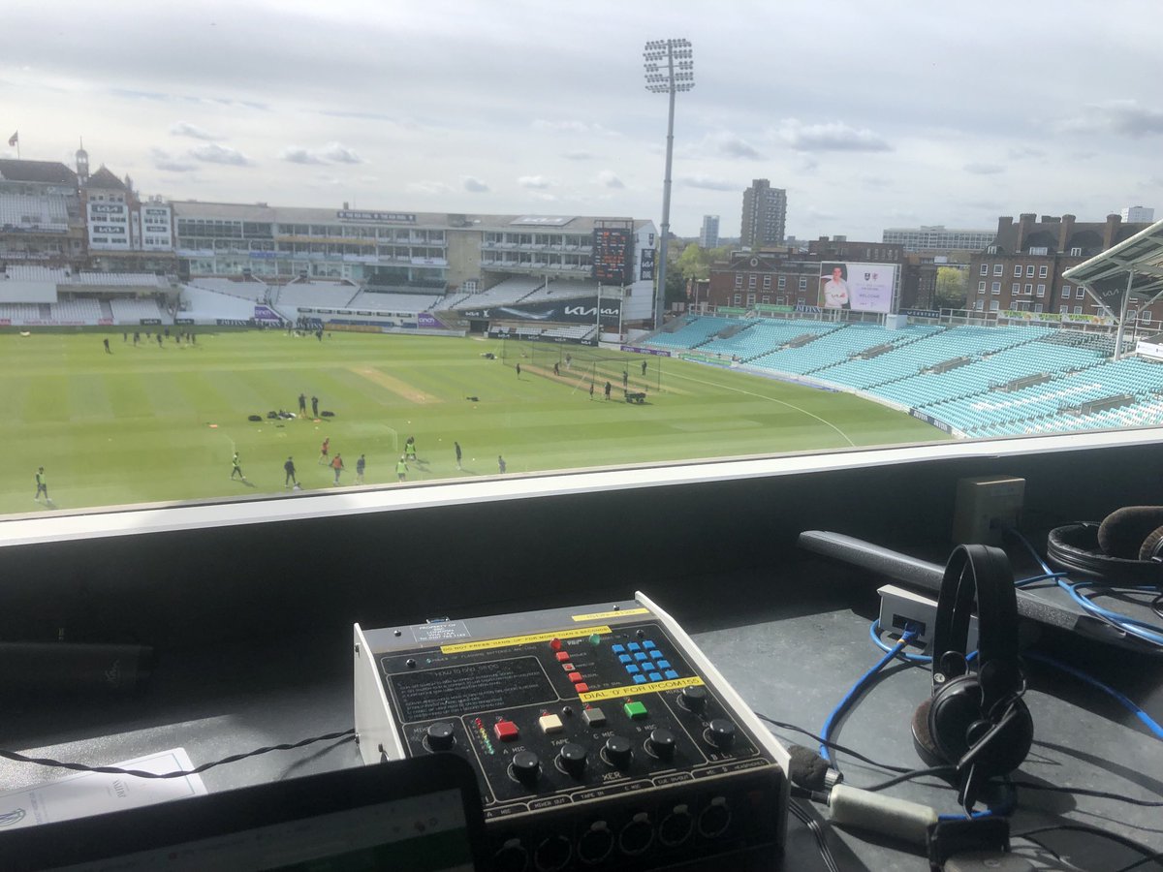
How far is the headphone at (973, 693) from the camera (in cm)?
88.0
